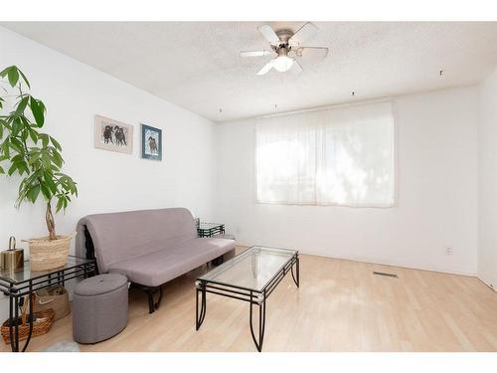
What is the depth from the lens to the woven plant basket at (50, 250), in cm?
161.7
